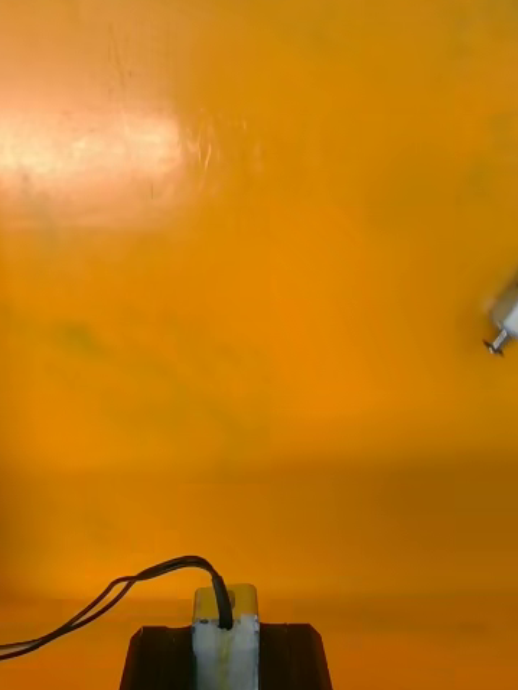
From the camera's point of view, which is nearer: pixel column 246, row 511 or pixel column 221, row 93?
Answer: pixel column 221, row 93
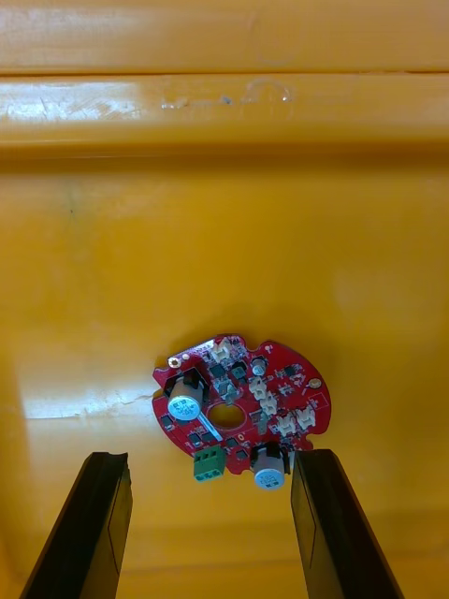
From the camera's point of view, which is nearer: pixel column 43, row 523 or pixel column 172, row 82?
Answer: pixel column 172, row 82
